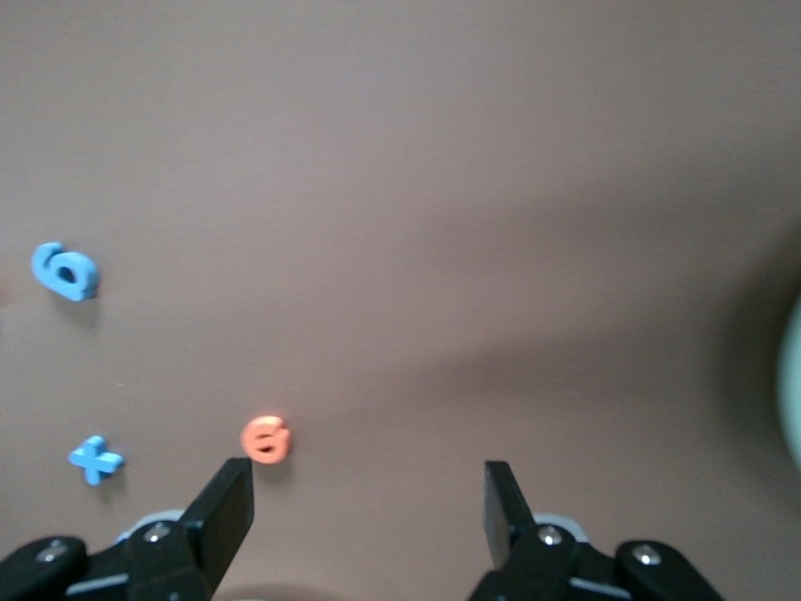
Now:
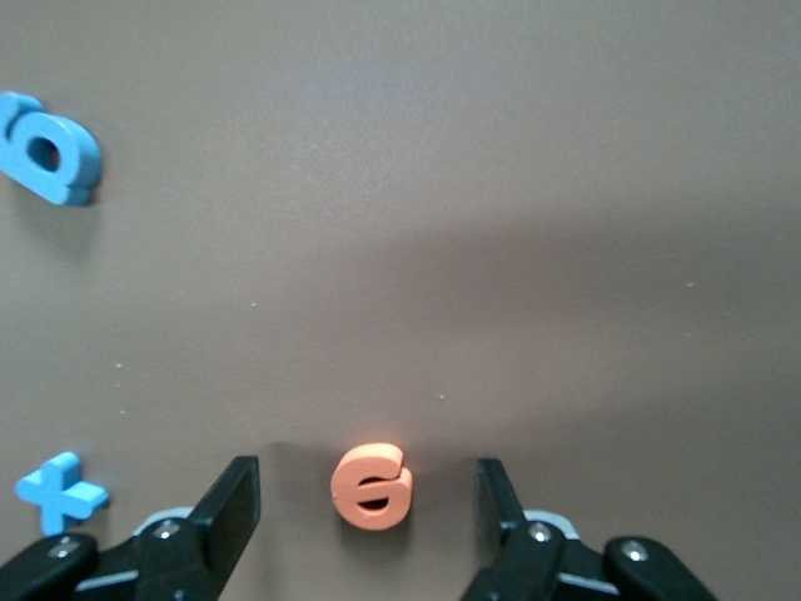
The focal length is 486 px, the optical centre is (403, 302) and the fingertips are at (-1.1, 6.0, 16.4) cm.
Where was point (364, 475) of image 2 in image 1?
[257, 434]
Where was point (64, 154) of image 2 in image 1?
[78, 275]
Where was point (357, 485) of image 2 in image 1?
[255, 439]
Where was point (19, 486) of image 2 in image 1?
[70, 456]
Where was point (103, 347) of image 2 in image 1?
[110, 375]
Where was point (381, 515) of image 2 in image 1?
[271, 455]
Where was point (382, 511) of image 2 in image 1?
[271, 453]
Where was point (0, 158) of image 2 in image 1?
[43, 279]
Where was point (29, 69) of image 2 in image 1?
[52, 231]
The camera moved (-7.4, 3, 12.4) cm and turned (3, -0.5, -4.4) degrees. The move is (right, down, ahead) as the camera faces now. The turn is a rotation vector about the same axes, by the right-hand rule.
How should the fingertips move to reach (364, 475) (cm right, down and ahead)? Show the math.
Match in image 1: (257, 434)
Lens distortion: small
Corrected for the turn = (257, 434) rotated by (-3, 0.5, 4.4) degrees = (249, 450)
Shift in x = 249 - 364 = -115 px
Pixels from centre = 249 - 403 = -154 px
Depth = (focal length * move right - pixels from centre * move ahead) / shift = (486 * (-7.4) - (-154) * 12.4) / (-115) = (-3596.4 - (-1909.6)) / (-115) = -1686.8 / (-115) = 14.7 cm
Right of the camera = (x - centre x) * depth / focal length = (364 - 403) * 14.7 / 486 = -1.2 cm
Down from the camera = (y - centre y) * depth / focal length = (475 - 302) * 14.7 / 486 = 5.2 cm
From the fingertips = (right, down, depth) - fingertips = (-1.2, 5.2, 14.7) - (-1.1, 6.0, 16.4) = (-0.1, -0.8, -1.7) cm
If I closed now, would that point be between the fingertips? yes
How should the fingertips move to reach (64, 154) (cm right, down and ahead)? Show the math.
Match in image 1: (78, 275)
Lens distortion: small
Corrected for the turn = (78, 275) rotated by (-3, 0.5, 4.4) degrees = (87, 276)
Shift in y = 276 - 154 = 122 px
Pixels from centre = 276 - 302 = -26 px
Depth = (focal length * move down - pixels from centre * move ahead) / shift = (486 * 3 - (-26) * 12.4) / 122 = (1458 - (-322.4)) / 122 = 1780.4 / 122 = 14.6 cm
Right of the camera = (x - centre x) * depth / focal length = (64 - 403) * 14.6 / 486 = -10.2 cm
Down from the camera = (y - centre y) * depth / focal length = (154 - 302) * 14.6 / 486 = -4.4 cm
From the fingertips = (right, down, depth) - fingertips = (-10.2, -4.4, 14.6) - (-1.1, 6.0, 16.4) = (-9.1, -10.4, -1.8) cm
If I closed now, would that point be between the fingertips? no
